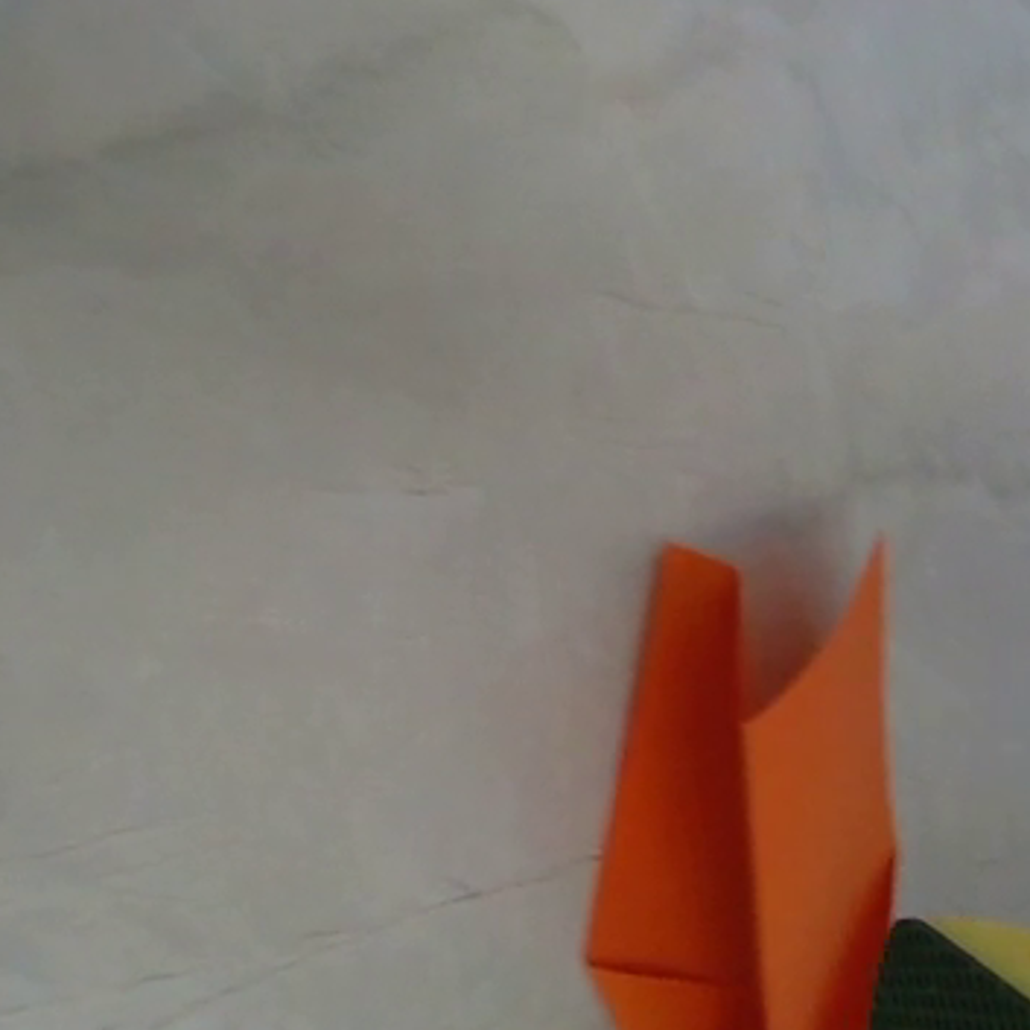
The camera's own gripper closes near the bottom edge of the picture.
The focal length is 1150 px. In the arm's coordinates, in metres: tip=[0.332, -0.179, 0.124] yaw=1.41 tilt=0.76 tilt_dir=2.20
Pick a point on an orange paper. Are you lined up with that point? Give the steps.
Orange paper: pixel (695, 841)
Going straight down, the gripper lands at: (6, 804)
Error right in the picture ~ 0.155 m
Error up in the picture ~ -0.024 m
Picture right, in the arm's axes = (cos(yaw), sin(yaw)) = (cos(1.41), sin(1.41)) = (0.160, 0.987)
Picture up, in the arm's axes = (-sin(yaw), cos(yaw)) = (-0.987, 0.160)
Move = error right * picture right + error up * picture up = 0.155 * (0.160, 0.987) + (-0.024) * (-0.987, 0.160) = (0.048, 0.149) m
Goal = tip + move = (0.332, -0.179) + (0.048, 0.149) = (0.380, -0.030) m
Length of the move = sqrt(0.048**2 + 0.149**2) = 0.157 m
Lined up (within 0.02 m)? 0.157 >= 0.02, so no
